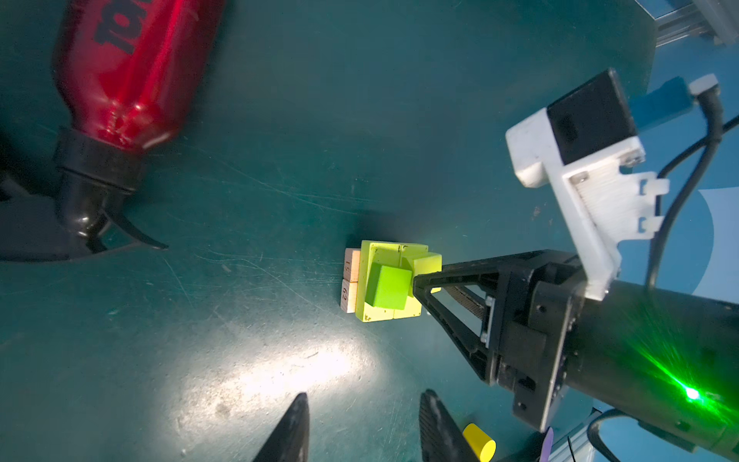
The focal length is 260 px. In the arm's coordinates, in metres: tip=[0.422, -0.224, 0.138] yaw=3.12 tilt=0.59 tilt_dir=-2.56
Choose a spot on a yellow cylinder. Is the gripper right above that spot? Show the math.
Yellow cylinder: at (481, 441)
Where the gripper would land: (284, 299)
Error right in the image ≈ 0.233 m
Error up in the image ≈ -0.207 m
Image right, in the arm's axes = (cos(yaw), sin(yaw)) = (cos(3.12), sin(3.12)) = (-1.000, 0.022)
Image up, in the arm's axes = (-sin(yaw), cos(yaw)) = (-0.022, -1.000)
Move = error right · image right + error up · image up = 0.233 · (-1.000, 0.022) + (-0.207) · (-0.022, -1.000) = (-0.228, 0.212) m
Target = tip + move = (0.422, -0.224) + (-0.228, 0.212) = (0.194, -0.012) m
Distance to move = √((-0.228)² + 0.212²) = 0.311 m
Lined up (within 0.02 m)? 0.311 ≥ 0.02, so no
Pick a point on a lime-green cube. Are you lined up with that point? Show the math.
Lime-green cube: at (388, 281)
Where the gripper would land: (284, 299)
Error right in the image ≈ 0.068 m
Error up in the image ≈ 0.014 m
Image right, in the arm's axes = (cos(yaw), sin(yaw)) = (cos(3.12), sin(3.12)) = (-1.000, 0.022)
Image up, in the arm's axes = (-sin(yaw), cos(yaw)) = (-0.022, -1.000)
Move = error right · image right + error up · image up = 0.068 · (-1.000, 0.022) + 0.014 · (-0.022, -1.000) = (-0.068, -0.013) m
Target = tip + move = (0.422, -0.224) + (-0.068, -0.013) = (0.354, -0.237) m
Distance to move = √((-0.068)² + (-0.013)²) = 0.069 m
Lined up (within 0.02 m)? 0.069 ≥ 0.02, so no
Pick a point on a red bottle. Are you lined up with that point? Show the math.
Red bottle: at (132, 47)
Where the gripper would land: (284, 299)
Error right in the image ≈ -0.069 m
Error up in the image ≈ 0.129 m
Image right, in the arm's axes = (cos(yaw), sin(yaw)) = (cos(3.12), sin(3.12)) = (-1.000, 0.022)
Image up, in the arm's axes = (-sin(yaw), cos(yaw)) = (-0.022, -1.000)
Move = error right · image right + error up · image up = -0.069 · (-1.000, 0.022) + 0.129 · (-0.022, -1.000) = (0.066, -0.131) m
Target = tip + move = (0.422, -0.224) + (0.066, -0.131) = (0.488, -0.355) m
Distance to move = √(0.066² + (-0.131)²) = 0.147 m
Lined up (within 0.02 m)? 0.147 ≥ 0.02, so no
